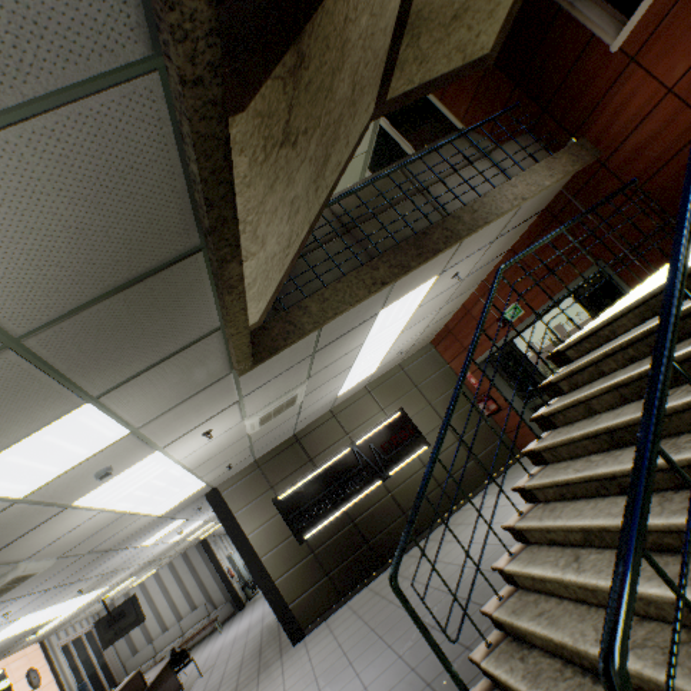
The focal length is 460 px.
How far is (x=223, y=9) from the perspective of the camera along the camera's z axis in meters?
1.94

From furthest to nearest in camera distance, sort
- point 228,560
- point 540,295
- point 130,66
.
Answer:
point 228,560
point 540,295
point 130,66

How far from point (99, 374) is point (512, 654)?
332 cm

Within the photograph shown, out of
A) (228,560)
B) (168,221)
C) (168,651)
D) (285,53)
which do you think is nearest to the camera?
(168,221)

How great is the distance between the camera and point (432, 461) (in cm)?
395

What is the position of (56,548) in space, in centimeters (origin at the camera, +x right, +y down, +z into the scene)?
(-360, 252, 540)

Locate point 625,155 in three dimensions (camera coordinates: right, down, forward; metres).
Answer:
(3.17, -2.17, 5.51)

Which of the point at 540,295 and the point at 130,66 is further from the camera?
the point at 540,295

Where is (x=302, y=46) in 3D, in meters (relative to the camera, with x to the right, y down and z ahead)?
(-0.23, -1.56, 2.38)

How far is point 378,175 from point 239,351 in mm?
3015

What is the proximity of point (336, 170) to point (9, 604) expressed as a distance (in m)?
7.60

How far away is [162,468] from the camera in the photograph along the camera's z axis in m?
5.41

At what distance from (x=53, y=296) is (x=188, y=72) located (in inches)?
44.4

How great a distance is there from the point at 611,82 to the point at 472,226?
220 centimetres

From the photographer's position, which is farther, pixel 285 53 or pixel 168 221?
pixel 285 53

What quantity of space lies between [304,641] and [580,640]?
7.19 metres

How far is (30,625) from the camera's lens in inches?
371

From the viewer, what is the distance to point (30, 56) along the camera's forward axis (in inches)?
44.7

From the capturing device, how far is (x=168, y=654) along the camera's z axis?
17.1 metres

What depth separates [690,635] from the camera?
7.14 ft

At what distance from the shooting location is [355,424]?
10.3m

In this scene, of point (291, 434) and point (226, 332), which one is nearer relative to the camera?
point (226, 332)

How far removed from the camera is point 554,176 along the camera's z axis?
5.46m
